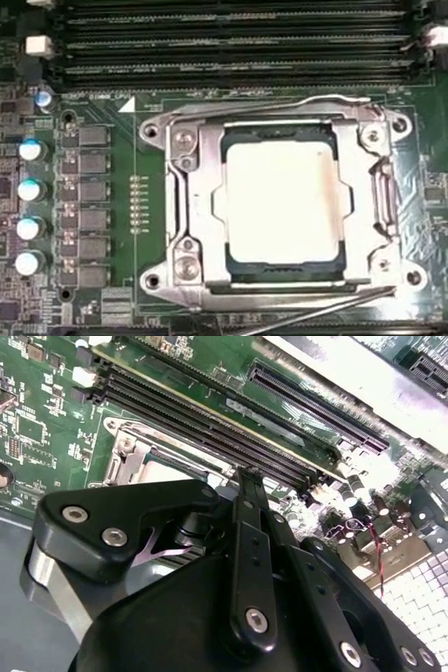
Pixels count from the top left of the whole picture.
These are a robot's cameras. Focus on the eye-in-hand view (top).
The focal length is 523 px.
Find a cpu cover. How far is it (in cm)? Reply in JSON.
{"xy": [198, 195], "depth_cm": 18.9}
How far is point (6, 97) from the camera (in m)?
0.205
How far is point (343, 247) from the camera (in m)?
0.184
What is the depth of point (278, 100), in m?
0.199
